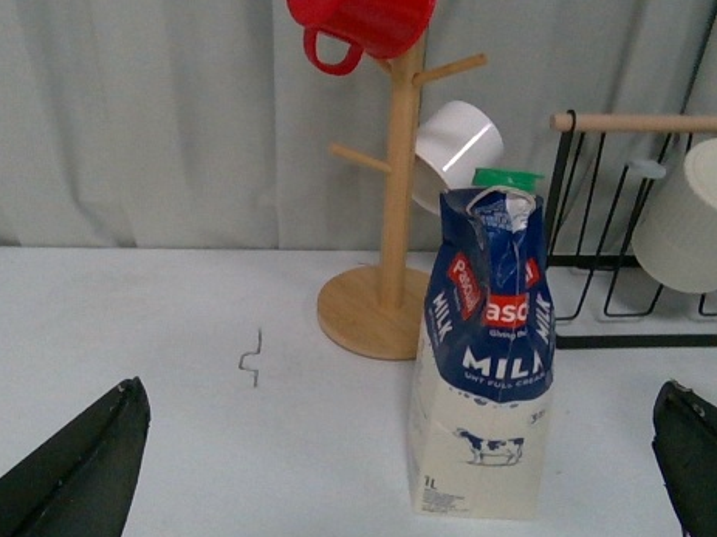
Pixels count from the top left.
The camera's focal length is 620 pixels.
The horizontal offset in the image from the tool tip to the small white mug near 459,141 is 9 centimetres right.
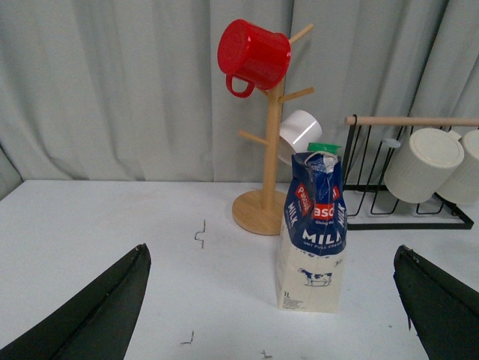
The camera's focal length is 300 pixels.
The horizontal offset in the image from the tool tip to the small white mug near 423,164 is 25 centimetres right.
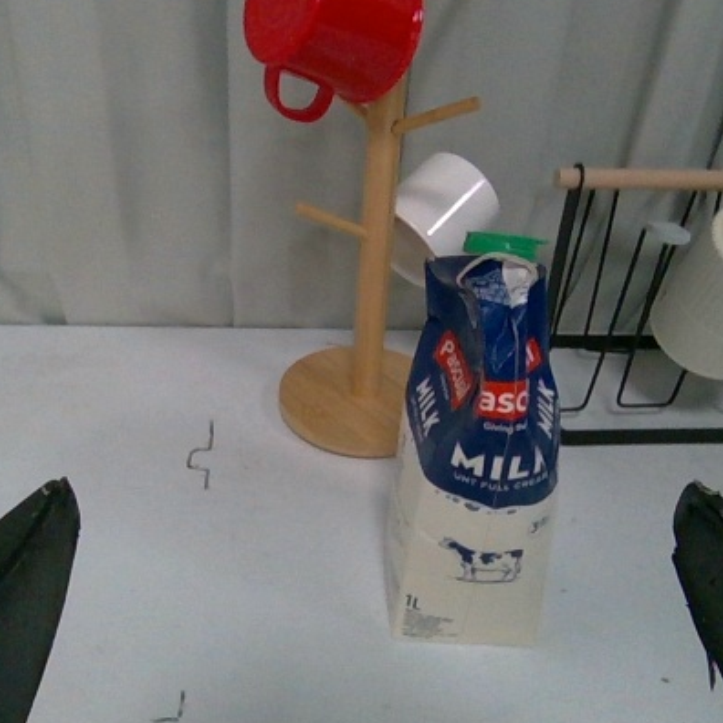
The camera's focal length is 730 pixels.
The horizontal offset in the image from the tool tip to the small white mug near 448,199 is 9 centimetres right.
